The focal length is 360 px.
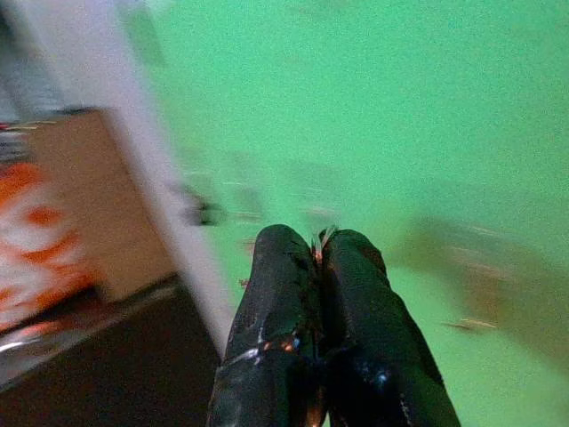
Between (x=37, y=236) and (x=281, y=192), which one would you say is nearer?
(x=281, y=192)

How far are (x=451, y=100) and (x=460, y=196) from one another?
2.9cm

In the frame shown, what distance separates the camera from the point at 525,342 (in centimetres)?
10.9

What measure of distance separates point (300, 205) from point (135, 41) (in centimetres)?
26.7

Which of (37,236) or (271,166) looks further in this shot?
(37,236)

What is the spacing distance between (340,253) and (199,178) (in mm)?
296

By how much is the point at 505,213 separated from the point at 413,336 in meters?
0.06

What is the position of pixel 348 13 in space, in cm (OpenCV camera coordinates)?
(2.2, -6.5, 11.6)

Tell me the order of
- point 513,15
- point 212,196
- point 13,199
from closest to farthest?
point 513,15, point 212,196, point 13,199

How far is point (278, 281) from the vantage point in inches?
2.67

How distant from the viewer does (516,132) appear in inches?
3.44

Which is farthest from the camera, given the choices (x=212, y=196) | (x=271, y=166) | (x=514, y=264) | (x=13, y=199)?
(x=13, y=199)

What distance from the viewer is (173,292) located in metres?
0.80

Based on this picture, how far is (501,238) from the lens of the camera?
10.3 centimetres

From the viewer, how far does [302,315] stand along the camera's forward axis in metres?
0.06

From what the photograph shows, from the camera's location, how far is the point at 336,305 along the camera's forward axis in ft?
0.23

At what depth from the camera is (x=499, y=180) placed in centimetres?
9.6

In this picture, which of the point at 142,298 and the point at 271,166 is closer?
the point at 271,166

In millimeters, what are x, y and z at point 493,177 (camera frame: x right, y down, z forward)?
(59, -9, 97)

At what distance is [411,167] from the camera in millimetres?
121

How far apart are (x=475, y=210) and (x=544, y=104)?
36mm

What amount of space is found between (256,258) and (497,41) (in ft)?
0.25

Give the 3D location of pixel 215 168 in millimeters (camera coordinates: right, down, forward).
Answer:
(-56, -36, 304)
